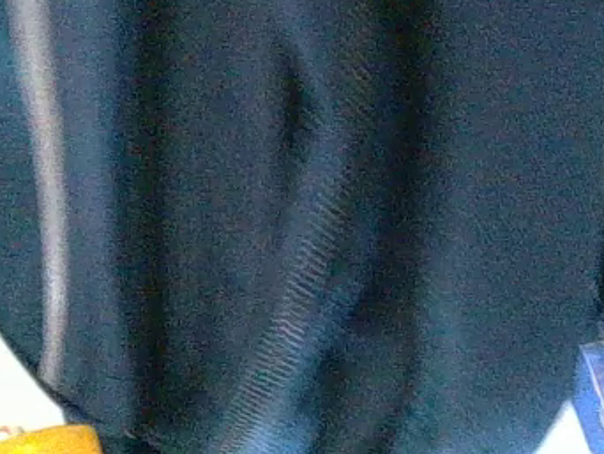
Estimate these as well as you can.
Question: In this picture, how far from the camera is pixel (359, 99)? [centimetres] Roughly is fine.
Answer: Somewhere near 12 centimetres.

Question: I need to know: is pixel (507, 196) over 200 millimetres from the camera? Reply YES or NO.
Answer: NO

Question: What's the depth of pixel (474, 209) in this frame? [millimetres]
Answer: 121 millimetres.

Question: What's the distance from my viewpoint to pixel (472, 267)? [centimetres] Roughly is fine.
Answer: The camera is 12 centimetres from pixel (472, 267).

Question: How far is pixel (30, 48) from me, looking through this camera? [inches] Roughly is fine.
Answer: 7 inches or so.

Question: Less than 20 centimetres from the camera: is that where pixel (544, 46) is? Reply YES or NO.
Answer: YES

